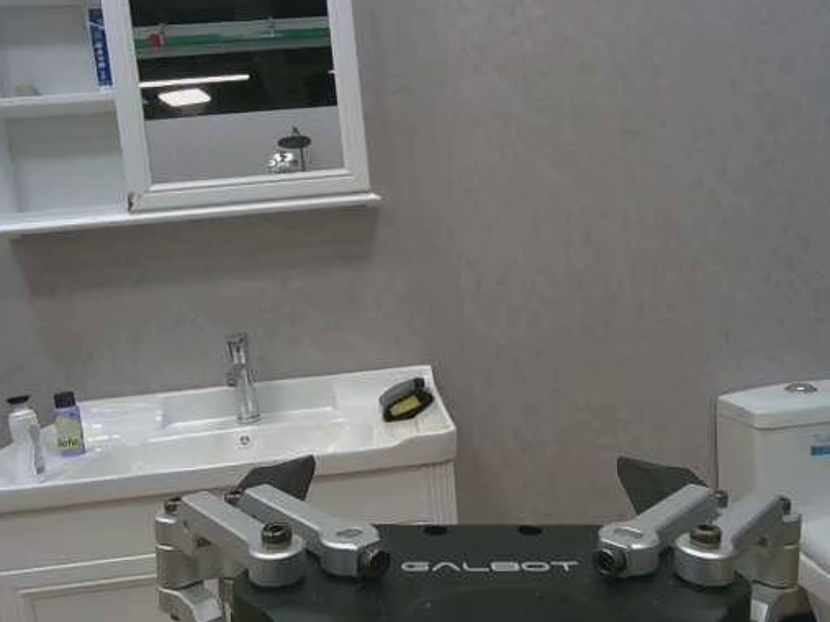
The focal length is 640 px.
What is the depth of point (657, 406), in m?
1.52
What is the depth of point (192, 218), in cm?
126.3
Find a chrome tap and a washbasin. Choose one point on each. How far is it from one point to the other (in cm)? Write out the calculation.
Chrome tap: at (238, 378), depth ≈ 125.6 cm
Washbasin: at (172, 441), depth ≈ 129.2 cm
Offset in the image plane ≈ 19.4 cm
Depth offset = 129.2 - 125.6 = 3.6 cm
Straight-line distance = sqrt(offset in the image plane^2 + depth offset^2) = sqrt(19.4^2 + 3.6^2) = 19.7 cm
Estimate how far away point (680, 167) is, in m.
1.46
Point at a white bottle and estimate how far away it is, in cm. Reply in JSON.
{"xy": [23, 423], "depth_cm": 102.1}
